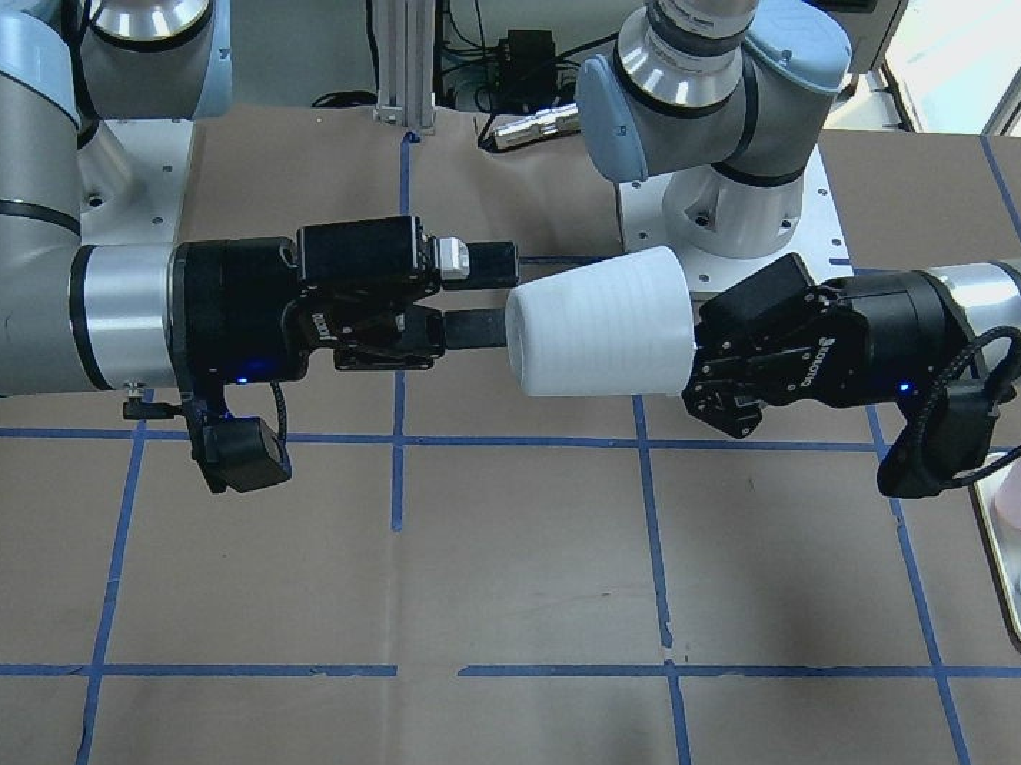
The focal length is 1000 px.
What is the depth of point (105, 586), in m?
0.882
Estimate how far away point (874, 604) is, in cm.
90.4
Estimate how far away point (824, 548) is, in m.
0.938
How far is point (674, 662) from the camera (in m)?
0.868
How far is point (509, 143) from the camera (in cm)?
116.1
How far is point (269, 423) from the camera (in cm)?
97.7
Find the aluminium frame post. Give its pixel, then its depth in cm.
(403, 29), 109.0 cm
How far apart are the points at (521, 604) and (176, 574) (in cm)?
31.0
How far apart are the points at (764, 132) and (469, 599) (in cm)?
52.9
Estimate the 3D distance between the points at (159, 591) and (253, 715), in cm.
14.7
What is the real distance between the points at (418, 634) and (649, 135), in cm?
49.9
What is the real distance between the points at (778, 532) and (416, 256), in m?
0.587
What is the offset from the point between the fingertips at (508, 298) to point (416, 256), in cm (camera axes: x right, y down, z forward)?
-4.5, -0.3, -7.1
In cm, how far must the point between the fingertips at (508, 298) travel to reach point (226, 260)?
14.7
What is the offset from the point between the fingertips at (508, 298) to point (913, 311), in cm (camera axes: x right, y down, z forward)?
22.3, 0.4, 1.4
